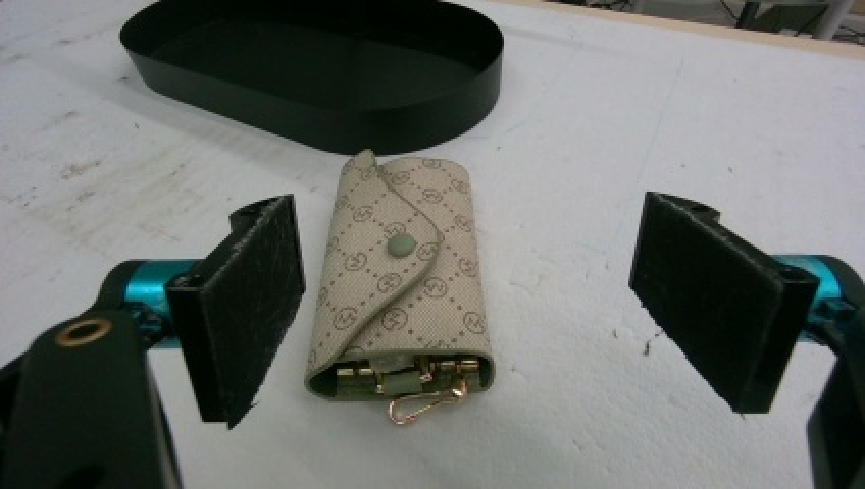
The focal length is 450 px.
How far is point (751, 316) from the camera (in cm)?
7.2
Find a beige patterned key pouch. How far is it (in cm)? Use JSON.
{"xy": [400, 339], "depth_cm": 14.1}
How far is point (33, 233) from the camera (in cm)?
22.1
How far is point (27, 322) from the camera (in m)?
0.183
